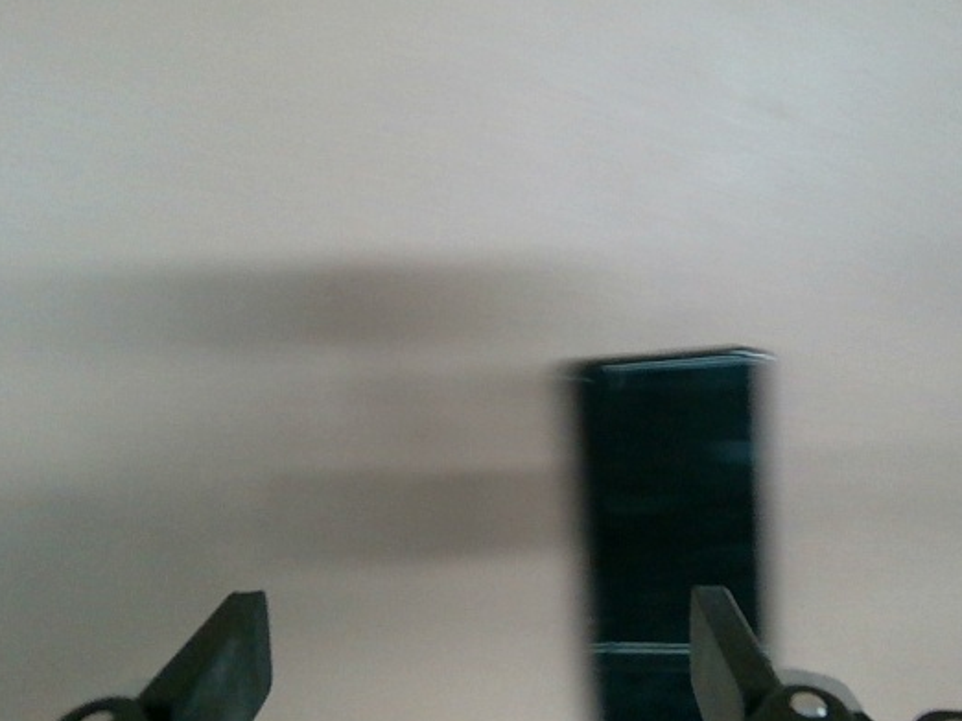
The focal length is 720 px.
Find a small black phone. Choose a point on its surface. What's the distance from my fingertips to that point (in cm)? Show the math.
Where the fingertips would meet: pixel (484, 602), depth ≈ 16.4 cm
Small black phone: pixel (664, 421), depth ≈ 26.8 cm
Ahead = object depth - fingertip depth = 26.8 - 16.4 = 10.4 cm
Right of the fingertips ≈ 6.1 cm
Down from the fingertips ≈ -2.9 cm
Distance = sqrt(ahead^2 + right^2 + down^2) = sqrt(10.4^2 + 6.1^2 + (-2.9)^2) = 12.4 cm
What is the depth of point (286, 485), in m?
0.267
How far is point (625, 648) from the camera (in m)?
0.284
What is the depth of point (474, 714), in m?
0.287
